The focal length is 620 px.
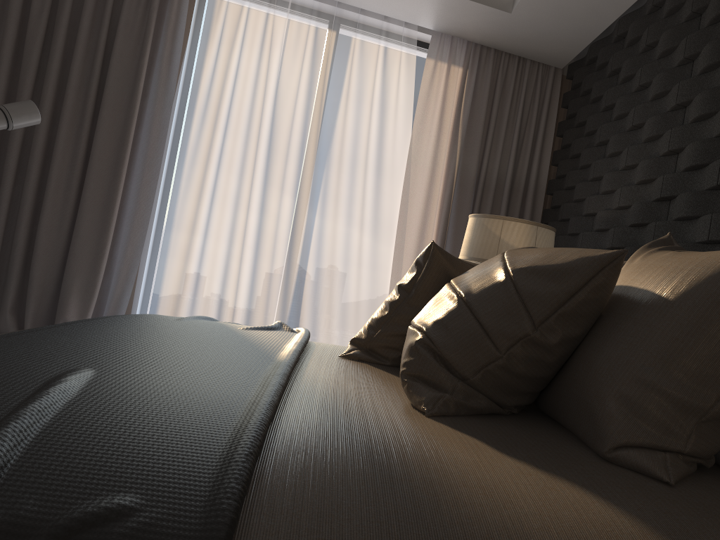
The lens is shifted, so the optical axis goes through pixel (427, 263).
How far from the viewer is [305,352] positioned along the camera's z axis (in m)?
1.79

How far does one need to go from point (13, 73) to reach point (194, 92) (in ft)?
3.05

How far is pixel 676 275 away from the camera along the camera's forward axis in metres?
1.20

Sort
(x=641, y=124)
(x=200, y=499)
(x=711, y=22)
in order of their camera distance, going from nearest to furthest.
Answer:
(x=200, y=499)
(x=711, y=22)
(x=641, y=124)

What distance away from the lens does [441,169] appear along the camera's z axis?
4.05 metres

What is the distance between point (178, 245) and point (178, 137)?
2.09 ft

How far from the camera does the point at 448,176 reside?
13.3ft

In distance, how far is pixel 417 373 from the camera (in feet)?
4.26

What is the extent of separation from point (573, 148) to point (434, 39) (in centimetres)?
118

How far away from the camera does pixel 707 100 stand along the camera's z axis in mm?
2355

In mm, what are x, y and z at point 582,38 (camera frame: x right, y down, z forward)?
(941, -1372, 3762)

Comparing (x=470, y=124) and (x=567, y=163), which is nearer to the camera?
(x=567, y=163)

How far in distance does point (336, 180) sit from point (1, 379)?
306 cm

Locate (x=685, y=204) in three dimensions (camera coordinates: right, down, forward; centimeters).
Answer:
(99, -23, 237)

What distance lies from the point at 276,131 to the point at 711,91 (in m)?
2.46

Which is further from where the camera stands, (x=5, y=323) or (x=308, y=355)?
(x=5, y=323)

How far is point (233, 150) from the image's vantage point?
12.2 ft

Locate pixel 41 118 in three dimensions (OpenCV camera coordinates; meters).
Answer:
(-2.08, -0.78, 3.34)

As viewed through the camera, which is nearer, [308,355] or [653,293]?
[653,293]

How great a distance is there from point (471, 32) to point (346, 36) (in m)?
0.80

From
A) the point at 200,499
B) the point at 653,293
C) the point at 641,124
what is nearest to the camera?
the point at 200,499

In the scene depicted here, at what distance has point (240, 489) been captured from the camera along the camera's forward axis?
71cm

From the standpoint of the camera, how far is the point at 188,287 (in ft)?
12.2
